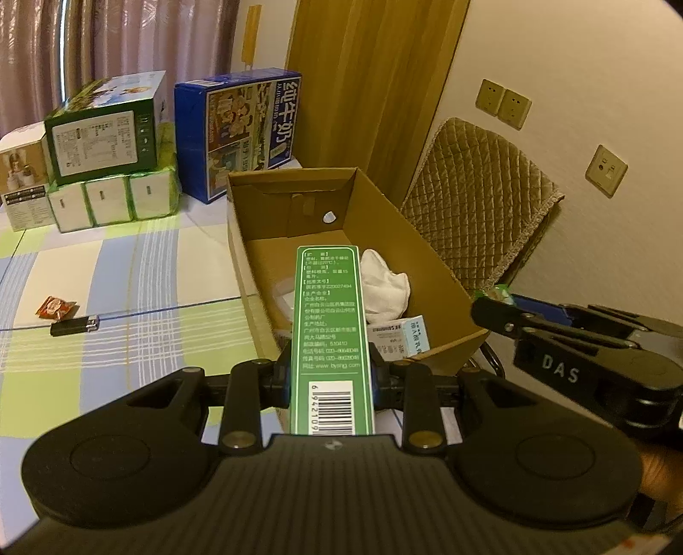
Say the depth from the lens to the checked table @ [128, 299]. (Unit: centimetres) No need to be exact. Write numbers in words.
Thirty-nine centimetres.
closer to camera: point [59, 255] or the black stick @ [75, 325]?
The black stick @ [75, 325].
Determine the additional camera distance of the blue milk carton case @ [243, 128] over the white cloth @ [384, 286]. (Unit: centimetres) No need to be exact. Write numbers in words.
Thirteen centimetres.
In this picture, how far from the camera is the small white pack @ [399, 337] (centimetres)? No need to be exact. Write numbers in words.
Twenty-nine centimetres.
